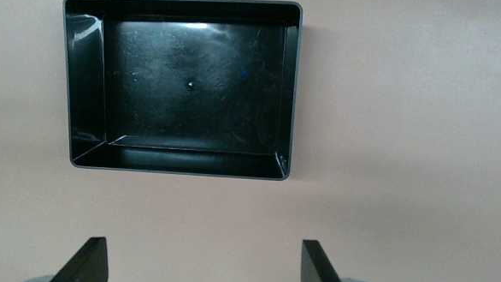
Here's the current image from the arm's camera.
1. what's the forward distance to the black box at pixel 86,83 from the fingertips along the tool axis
about 373 millimeters
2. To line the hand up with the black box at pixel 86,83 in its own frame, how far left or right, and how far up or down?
212 millimeters left, then 87 millimeters up
